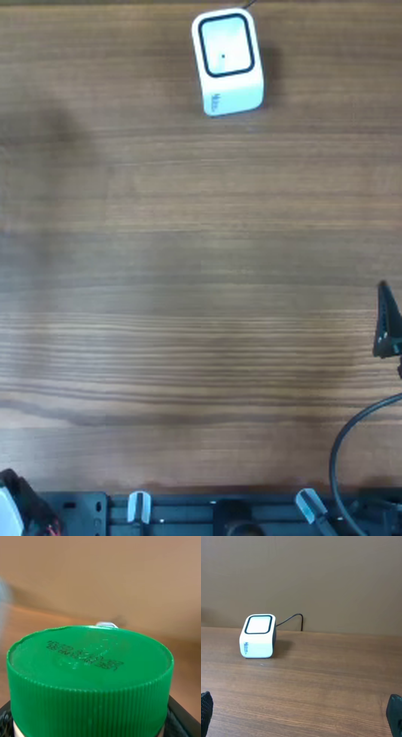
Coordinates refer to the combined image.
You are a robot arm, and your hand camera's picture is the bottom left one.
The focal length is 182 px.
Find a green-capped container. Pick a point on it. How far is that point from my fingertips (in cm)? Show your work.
Where the fingertips would meet: at (89, 701), depth ~ 9.5 cm
Green-capped container: at (90, 675), depth ~ 5.7 cm
Forward = object depth - fingertip depth = 5.7 - 9.5 = -3.8 cm
Right of the fingertips ~ 0.1 cm
Down from the fingertips ~ -2.2 cm
Distance = sqrt(forward**2 + right**2 + down**2) = sqrt((-3.8)**2 + 0.1**2 + (-2.2)**2) = 4.4 cm
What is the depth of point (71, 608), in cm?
68.9
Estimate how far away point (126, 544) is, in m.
0.495
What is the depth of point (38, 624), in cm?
63.2
